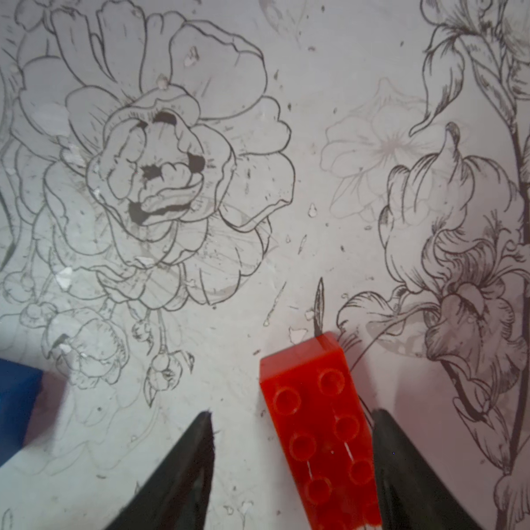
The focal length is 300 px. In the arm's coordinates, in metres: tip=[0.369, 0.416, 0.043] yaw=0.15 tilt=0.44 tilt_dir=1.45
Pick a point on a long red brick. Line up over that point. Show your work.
Long red brick: at (317, 426)
Spot straight below the gripper: (292, 415)
Offset right in the image ~ 0.009 m
Offset up in the image ~ -0.005 m
Image right, in the arm's axes = (cos(yaw), sin(yaw)) = (cos(0.15), sin(0.15)) = (0.989, 0.149)
Image up, in the arm's axes = (-sin(yaw), cos(yaw)) = (-0.149, 0.989)
Move = offset right * image right + offset up * image up = 0.009 * (0.989, 0.149) + (-0.005) * (-0.149, 0.989) = (0.010, -0.004) m
Goal = tip + move = (0.369, 0.416) + (0.010, -0.004) = (0.379, 0.412) m
Distance to move = sqrt(0.010**2 + (-0.004)**2) = 0.011 m
Lined up already (within 0.02 m)? 0.011 < 0.02, so yes
